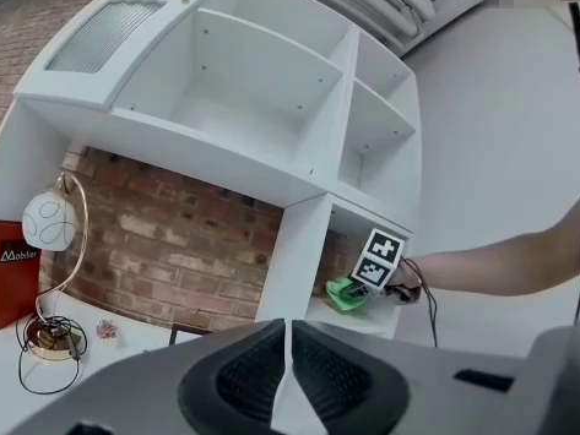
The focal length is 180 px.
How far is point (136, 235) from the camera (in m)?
0.46
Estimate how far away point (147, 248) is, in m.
0.47
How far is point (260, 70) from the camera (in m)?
0.41
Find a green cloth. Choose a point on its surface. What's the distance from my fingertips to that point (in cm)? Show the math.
Where the fingertips would meet: at (300, 314), depth: about 11.0 cm
Green cloth: at (335, 288), depth: about 45.3 cm
Forward = object depth - fingertip depth = 45.3 - 11.0 = 34.3 cm
Right of the fingertips: about 11.3 cm
Down from the fingertips: about 9.9 cm
Straight-line distance = sqrt(forward^2 + right^2 + down^2) = sqrt(34.3^2 + 11.3^2 + 9.9^2) = 37.4 cm
